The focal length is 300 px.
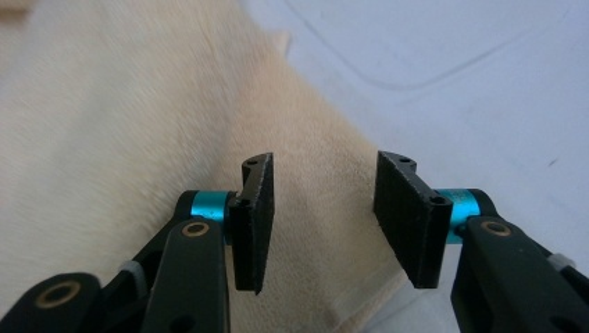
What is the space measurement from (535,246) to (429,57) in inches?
4.64

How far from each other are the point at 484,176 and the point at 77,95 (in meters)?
0.182

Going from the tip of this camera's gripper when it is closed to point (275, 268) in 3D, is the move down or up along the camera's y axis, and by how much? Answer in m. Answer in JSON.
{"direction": "down", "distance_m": 0.029}

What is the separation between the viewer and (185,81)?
5.35 inches

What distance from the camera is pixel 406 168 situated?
84 millimetres

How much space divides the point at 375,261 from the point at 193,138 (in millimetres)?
83

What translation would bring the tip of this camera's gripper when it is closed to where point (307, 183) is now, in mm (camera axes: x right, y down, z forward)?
(-4, 0, -8)

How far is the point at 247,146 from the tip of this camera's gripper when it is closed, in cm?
3.4

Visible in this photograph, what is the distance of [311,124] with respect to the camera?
121mm

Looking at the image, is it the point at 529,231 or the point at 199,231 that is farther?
the point at 529,231

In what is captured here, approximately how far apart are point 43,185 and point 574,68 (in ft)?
0.769

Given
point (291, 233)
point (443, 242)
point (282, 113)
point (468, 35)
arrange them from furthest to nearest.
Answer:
point (468, 35), point (282, 113), point (291, 233), point (443, 242)

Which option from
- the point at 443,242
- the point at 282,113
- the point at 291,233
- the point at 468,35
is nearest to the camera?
the point at 443,242

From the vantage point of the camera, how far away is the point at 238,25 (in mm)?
164

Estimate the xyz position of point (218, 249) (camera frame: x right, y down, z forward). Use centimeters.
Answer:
(-1.5, 1.7, 6.2)

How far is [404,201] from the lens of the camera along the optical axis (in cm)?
7.9

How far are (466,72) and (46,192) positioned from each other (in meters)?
0.188

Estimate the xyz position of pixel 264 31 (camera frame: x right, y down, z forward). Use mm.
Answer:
(-17, -77, 172)

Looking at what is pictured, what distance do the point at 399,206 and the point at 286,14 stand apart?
0.477ft

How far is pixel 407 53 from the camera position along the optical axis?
0.511 feet

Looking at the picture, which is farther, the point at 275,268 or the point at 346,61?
the point at 346,61

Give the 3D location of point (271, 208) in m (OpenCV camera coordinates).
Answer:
(-0.007, 0.013, 0.094)

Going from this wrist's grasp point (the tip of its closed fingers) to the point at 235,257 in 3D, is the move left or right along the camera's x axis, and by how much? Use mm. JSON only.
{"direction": "left", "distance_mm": 23}

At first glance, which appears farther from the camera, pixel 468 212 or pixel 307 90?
pixel 307 90

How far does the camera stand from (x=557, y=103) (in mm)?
132

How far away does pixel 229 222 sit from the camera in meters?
0.073

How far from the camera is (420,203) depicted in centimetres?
7.1
